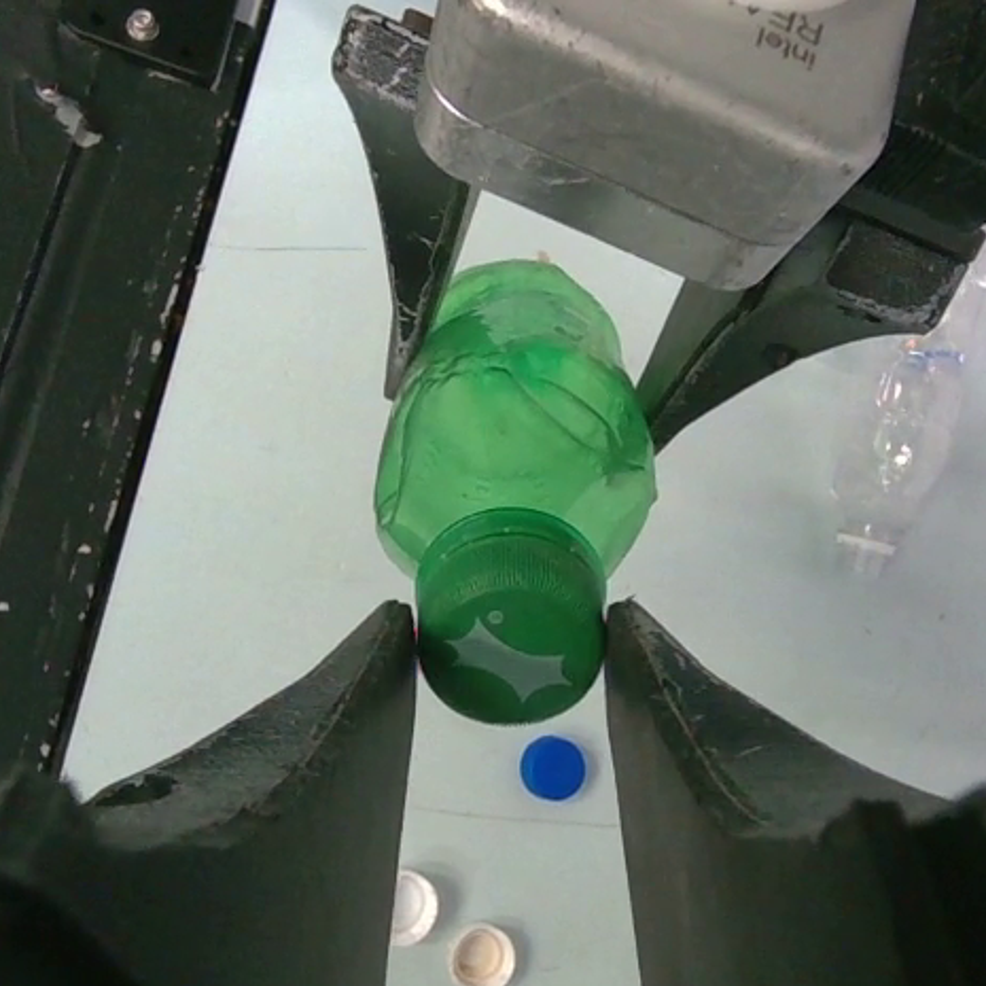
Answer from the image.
Query: Is the gripper's right side, from the camera's view, the side facing the white bottle cap at (418,900)?
A. no B. yes
Result: A
Query: With two side-by-side cameras at this spot, which would have the bigger pixel offset between views: the green bottle at (518,478) or the blue cap at (550,758)?
A. the green bottle B. the blue cap
Result: A
Query: For the white bottle cap at (418,900) and the green cap at (512,571) to be equally far from the camera by moving only the white bottle cap at (418,900), should the white bottle cap at (418,900) go toward the camera or away from the camera?
A. toward the camera B. away from the camera
Result: A
